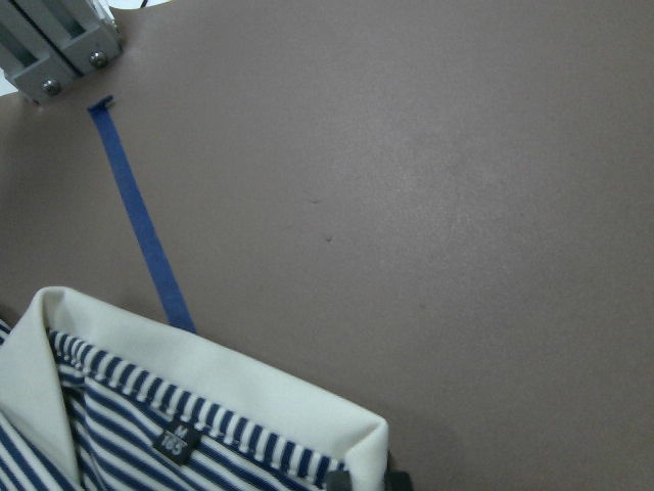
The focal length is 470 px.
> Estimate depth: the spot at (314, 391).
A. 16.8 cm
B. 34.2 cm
A
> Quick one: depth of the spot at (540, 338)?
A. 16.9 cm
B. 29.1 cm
A
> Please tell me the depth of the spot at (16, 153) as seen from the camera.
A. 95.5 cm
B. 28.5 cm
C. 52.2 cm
B
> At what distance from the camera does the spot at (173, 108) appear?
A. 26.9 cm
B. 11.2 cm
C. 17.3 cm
A
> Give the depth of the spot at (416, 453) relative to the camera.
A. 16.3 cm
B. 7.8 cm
A
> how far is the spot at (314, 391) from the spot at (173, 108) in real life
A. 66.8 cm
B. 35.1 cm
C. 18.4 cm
C
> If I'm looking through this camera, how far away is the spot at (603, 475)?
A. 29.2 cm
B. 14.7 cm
B
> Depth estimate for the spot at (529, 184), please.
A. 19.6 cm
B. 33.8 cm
A
